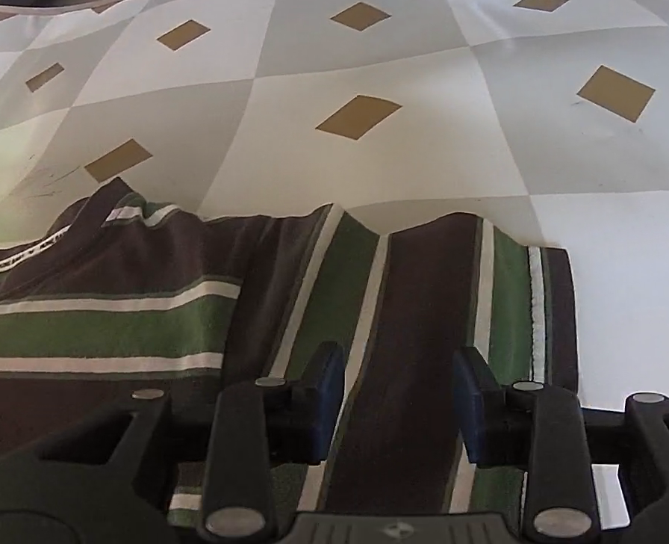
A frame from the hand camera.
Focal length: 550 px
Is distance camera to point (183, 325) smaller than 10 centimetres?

no

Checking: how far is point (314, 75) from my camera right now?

approx. 40.4 centimetres

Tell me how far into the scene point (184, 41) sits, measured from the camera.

approx. 47.0 centimetres

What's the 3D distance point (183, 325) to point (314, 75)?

approx. 25.4 centimetres

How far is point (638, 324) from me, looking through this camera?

approx. 20.3 centimetres

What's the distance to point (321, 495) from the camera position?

approx. 17.2 centimetres

